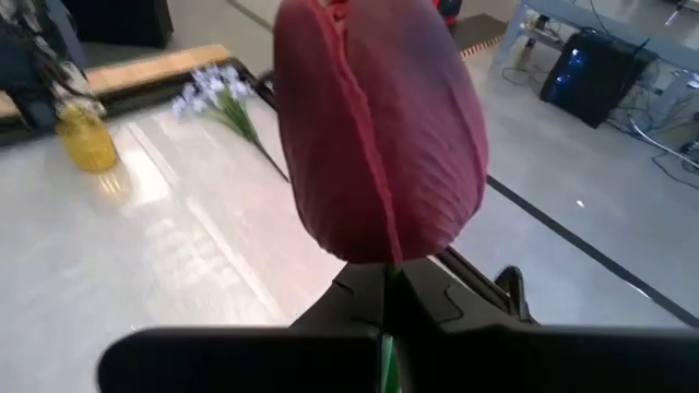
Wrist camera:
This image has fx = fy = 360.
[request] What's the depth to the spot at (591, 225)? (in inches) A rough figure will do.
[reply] Around 69 in.
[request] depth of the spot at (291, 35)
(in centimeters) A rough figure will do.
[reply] Around 7 cm.
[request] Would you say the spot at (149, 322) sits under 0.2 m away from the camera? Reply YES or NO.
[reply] NO.
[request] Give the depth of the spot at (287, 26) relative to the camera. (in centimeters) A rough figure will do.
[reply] Around 7 cm.
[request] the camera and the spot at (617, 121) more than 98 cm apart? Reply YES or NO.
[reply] YES.
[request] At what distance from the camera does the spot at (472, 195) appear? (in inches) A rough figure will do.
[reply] Around 3 in.
